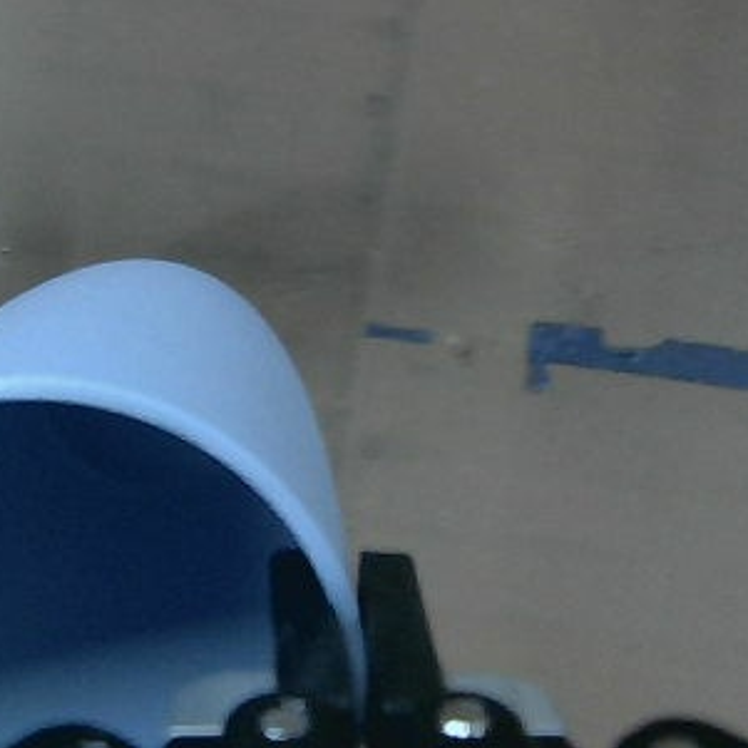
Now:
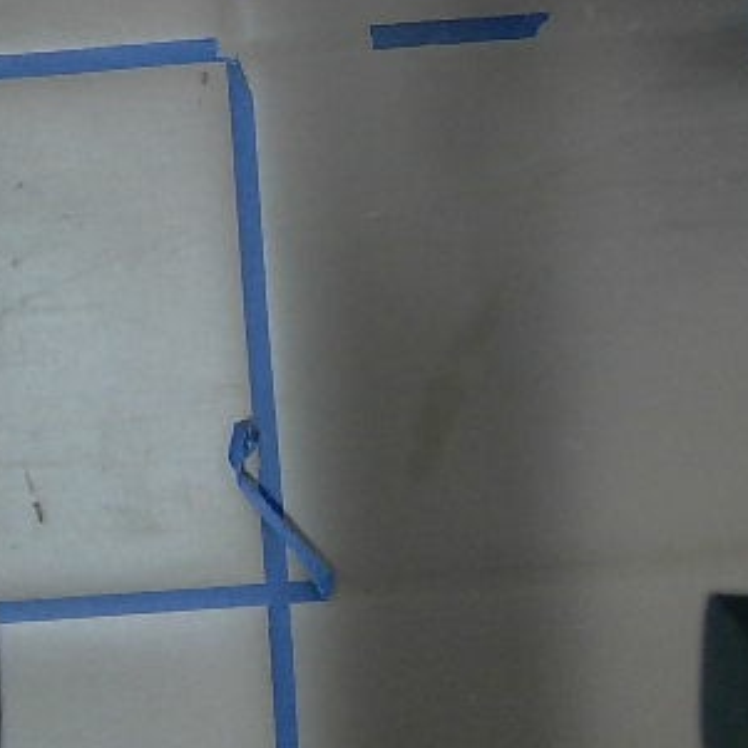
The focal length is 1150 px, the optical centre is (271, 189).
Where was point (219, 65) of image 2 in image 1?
out of view
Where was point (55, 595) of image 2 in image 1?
out of view
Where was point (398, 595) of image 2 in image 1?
out of view
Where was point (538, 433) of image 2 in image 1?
out of view
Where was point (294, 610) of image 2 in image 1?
out of view
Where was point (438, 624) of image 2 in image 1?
out of view
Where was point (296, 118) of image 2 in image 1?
out of view
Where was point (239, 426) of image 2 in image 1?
out of view
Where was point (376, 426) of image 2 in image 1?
out of view
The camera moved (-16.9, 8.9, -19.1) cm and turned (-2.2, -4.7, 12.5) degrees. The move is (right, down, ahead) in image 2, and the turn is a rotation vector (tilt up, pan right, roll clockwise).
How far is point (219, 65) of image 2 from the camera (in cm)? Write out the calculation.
In image 1: out of view, so can't triangulate
Depth ≈ 48.1 cm
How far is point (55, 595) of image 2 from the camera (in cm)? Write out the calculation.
In image 1: out of view, so can't triangulate
Depth ≈ 51.0 cm
